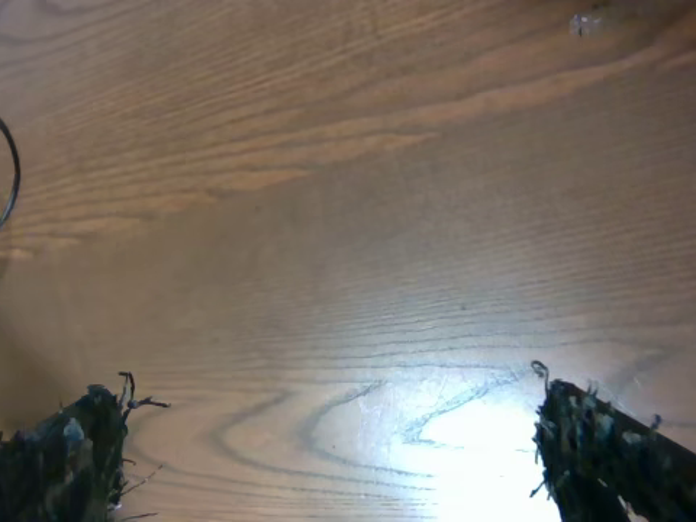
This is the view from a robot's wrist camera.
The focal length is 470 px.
**what depth is the surface at 447,293 at**
36 cm

**Can you see whether the surface at 621,31 or the surface at 166,406 is farther from the camera?**
the surface at 166,406

**Please give distance of the surface at 144,321 from the surface at 340,65.**
30 cm

**how far is it the surface at 166,406 to the surface at 692,115**
48 cm

**So how far is the surface at 137,408 from the surface at 621,31?**
52 cm

